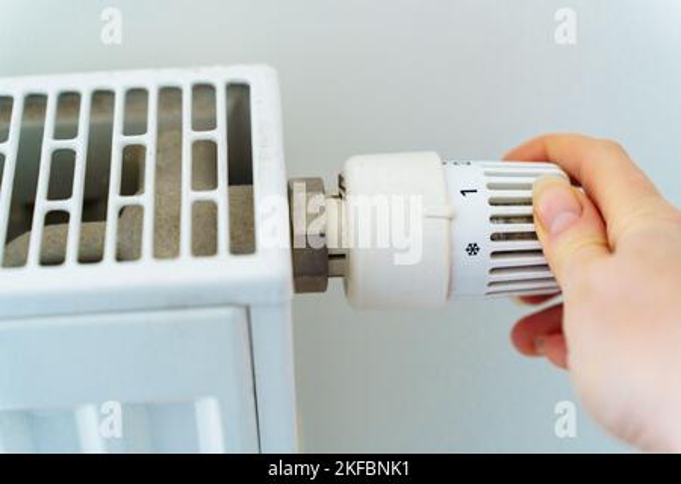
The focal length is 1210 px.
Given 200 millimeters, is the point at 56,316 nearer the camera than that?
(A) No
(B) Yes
A
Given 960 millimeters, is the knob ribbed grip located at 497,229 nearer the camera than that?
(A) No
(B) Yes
B
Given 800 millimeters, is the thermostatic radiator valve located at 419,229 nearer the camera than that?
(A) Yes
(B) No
A
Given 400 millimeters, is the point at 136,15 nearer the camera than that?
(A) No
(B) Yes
A
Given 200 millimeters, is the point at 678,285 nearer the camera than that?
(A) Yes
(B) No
B
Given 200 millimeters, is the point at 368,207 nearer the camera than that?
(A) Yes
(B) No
B
